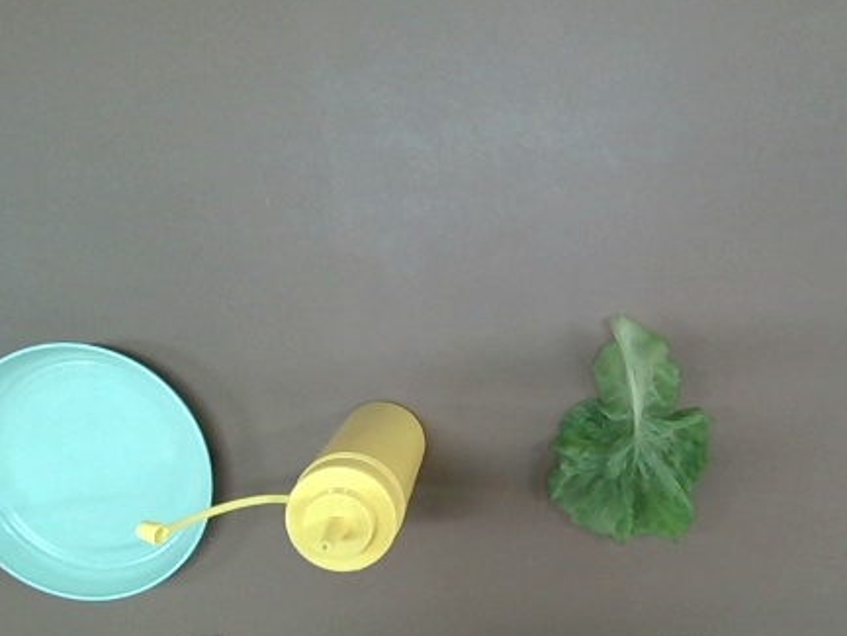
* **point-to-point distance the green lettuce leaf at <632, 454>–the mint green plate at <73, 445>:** 42.2 centimeters
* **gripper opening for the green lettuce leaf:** 10.7 centimeters
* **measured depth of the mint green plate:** 57.2 centimeters
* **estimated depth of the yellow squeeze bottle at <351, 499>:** 40.1 centimeters
